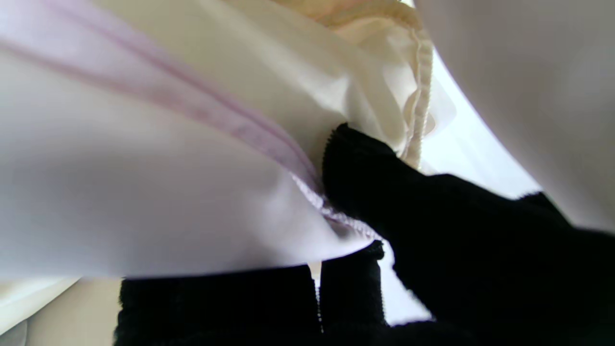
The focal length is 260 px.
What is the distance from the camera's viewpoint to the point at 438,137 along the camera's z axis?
44.5 cm

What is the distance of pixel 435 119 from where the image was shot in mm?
449

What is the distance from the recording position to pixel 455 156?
0.443 m

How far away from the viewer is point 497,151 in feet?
1.458

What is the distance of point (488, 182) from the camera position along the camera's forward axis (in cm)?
43.8

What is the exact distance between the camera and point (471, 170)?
441 mm

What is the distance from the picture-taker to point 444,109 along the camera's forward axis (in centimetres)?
45.3

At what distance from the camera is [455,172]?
0.442m

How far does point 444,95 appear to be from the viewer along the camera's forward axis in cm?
45.6
